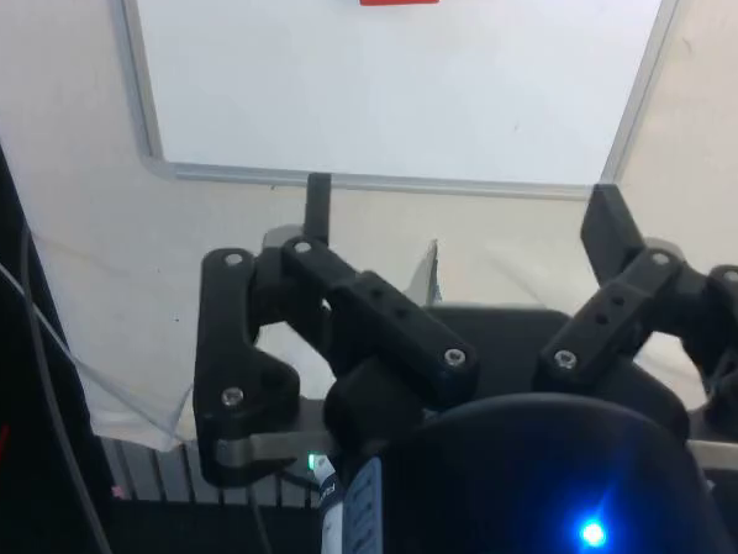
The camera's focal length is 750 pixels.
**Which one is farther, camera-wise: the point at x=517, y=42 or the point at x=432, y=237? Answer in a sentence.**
In terms of distance to the camera, between the point at x=517, y=42 and the point at x=432, y=237 the larger belongs to the point at x=432, y=237.

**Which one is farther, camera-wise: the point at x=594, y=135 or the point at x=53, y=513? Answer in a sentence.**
In terms of distance to the camera, between the point at x=594, y=135 and the point at x=53, y=513 the larger belongs to the point at x=53, y=513.

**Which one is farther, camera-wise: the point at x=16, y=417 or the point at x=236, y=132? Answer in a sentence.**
In terms of distance to the camera, between the point at x=16, y=417 and the point at x=236, y=132 the larger belongs to the point at x=16, y=417.

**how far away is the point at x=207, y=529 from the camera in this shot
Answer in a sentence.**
From the look of it, the point at x=207, y=529 is 1027mm from the camera.

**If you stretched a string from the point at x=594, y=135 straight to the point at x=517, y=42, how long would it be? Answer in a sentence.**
Taking depth into account, the point at x=594, y=135 and the point at x=517, y=42 are 109mm apart.

